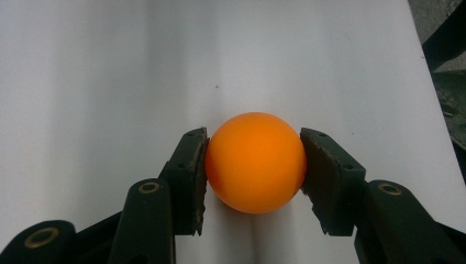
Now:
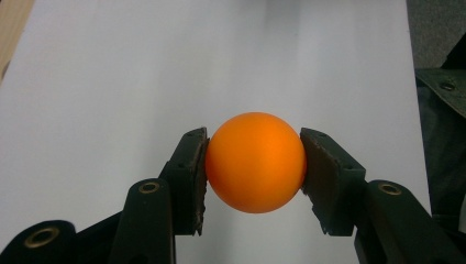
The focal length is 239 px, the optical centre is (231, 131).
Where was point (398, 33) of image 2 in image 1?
[407, 65]
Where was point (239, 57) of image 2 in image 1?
[102, 161]
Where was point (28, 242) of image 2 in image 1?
on the gripper
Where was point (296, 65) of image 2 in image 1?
hidden
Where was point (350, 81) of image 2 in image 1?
hidden
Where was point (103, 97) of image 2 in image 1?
out of view
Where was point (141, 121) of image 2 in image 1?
out of view
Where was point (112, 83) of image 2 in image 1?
out of view
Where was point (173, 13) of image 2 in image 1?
out of view
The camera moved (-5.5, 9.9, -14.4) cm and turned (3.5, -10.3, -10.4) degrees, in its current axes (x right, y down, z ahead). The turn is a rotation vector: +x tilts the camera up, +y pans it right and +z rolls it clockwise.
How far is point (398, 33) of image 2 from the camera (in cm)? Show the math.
In image 1: (407, 65)
Lens distortion: small
Without the rotation = (407, 65) rotated by (-3.5, 10.3, 10.4) degrees = (491, 113)
Shift in x = 491 − 398 = 93 px
Pixels from centre = 491 − 231 = 260 px
Depth = (focal length × move right − pixels from centre × move ahead) ÷ shift = (239 × (-5.5) − 260 × (-14.4)) ÷ 93 = (-1314.5 − (-3744)) ÷ 93 = 2429.5 ÷ 93 = 26.1 cm
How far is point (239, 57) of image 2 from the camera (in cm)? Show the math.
In image 1: (102, 161)
Lens distortion: small
Without the rotation = (102, 161) rotated by (-3.5, 10.3, 10.4) degrees = (148, 155)
Shift in y = 155 − 57 = 98 px
Pixels from centre = 155 − 131 = 24 px
Depth = (focal length × move down − pixels from centre × move ahead) ÷ shift = (239 × 9.9 − 24 × (-14.4)) ÷ 98 = (2366.1 − (-345.6)) ÷ 98 = 2711.7 ÷ 98 = 27.7 cm
